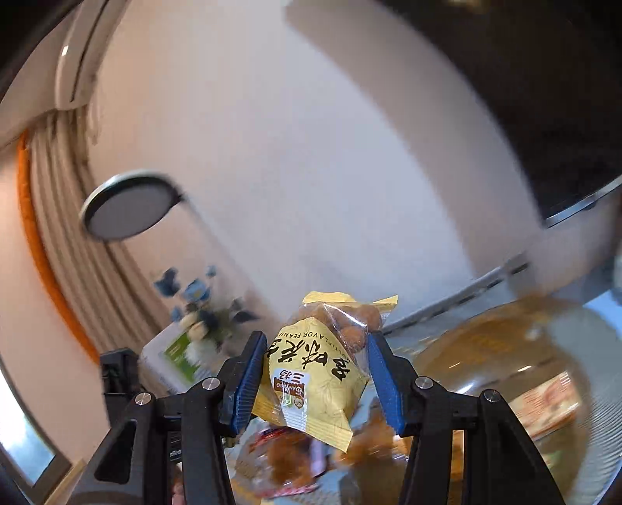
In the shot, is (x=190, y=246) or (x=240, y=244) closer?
(x=240, y=244)

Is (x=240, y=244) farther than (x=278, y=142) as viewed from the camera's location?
Yes

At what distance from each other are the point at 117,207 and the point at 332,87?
304 mm

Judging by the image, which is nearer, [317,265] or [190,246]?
[317,265]

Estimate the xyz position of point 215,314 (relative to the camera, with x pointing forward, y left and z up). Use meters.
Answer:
(0.510, 0.215, -0.099)

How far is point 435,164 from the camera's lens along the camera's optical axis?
8.99 inches

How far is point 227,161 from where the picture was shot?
0.356 meters

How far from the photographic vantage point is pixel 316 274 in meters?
0.382

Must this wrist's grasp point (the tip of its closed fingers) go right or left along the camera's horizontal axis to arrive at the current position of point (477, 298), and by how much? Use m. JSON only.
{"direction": "right", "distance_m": 0.184}

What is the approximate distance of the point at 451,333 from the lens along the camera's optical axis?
244 millimetres

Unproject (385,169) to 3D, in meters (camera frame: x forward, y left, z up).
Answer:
(0.259, -0.088, 0.119)

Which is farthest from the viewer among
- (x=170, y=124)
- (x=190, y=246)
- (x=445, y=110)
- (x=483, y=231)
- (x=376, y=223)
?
(x=190, y=246)

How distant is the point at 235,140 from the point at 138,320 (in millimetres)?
783

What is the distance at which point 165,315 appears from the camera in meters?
0.831

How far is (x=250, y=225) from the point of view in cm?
39.9

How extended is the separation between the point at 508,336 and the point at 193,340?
569mm

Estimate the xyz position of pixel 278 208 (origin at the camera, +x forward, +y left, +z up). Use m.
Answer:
(0.356, 0.050, 0.094)

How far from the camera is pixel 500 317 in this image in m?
0.209

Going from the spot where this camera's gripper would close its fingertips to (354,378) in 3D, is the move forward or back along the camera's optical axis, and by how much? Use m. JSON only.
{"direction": "back", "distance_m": 0.034}

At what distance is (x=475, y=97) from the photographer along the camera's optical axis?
164 millimetres

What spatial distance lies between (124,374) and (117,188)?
19.8 centimetres

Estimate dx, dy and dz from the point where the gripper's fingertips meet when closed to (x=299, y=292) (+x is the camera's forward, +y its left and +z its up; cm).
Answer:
(29.0, 2.2, -0.2)

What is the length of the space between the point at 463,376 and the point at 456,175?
0.753 ft

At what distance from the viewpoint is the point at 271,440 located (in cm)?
27.3

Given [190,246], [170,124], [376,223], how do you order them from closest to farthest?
1. [376,223]
2. [170,124]
3. [190,246]

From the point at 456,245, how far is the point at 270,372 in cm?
26.5

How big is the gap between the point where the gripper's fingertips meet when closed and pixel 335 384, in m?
0.042
